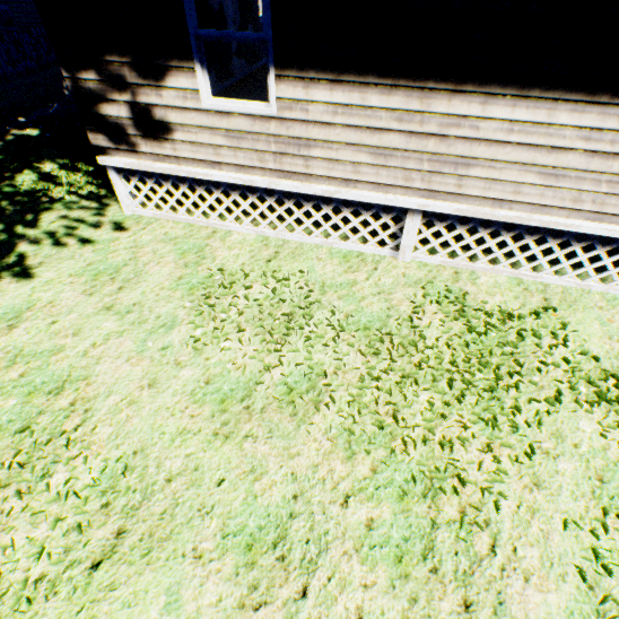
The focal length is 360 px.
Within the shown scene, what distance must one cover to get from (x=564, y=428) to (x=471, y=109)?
3.59 metres

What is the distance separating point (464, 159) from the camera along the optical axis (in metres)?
4.37

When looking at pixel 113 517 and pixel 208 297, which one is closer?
pixel 113 517

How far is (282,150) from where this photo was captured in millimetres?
4909

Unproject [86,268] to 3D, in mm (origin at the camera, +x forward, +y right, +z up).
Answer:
(5489, -3371, 634)

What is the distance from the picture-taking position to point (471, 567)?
9.65ft

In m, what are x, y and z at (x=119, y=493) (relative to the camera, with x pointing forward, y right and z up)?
(3.32, -1.70, -1.64)

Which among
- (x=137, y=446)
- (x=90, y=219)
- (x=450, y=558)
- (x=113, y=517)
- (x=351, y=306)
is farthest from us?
(x=90, y=219)

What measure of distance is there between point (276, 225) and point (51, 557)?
5.04 metres

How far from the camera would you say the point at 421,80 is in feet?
12.8

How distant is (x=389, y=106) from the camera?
4177mm

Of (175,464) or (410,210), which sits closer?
(175,464)

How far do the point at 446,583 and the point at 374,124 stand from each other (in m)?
4.65

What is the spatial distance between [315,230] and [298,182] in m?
0.89

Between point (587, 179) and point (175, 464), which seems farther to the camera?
point (587, 179)

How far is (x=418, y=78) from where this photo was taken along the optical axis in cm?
390

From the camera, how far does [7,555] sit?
3005mm

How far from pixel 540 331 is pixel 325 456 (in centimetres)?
325

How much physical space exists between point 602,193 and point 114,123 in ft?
21.7

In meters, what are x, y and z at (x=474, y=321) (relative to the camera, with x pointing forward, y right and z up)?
(4.77, 2.20, -0.15)

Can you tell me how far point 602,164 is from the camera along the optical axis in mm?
4013

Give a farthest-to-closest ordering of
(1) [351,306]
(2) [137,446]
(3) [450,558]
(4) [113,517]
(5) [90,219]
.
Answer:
(5) [90,219], (1) [351,306], (2) [137,446], (4) [113,517], (3) [450,558]

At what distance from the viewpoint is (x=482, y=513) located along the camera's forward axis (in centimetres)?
321
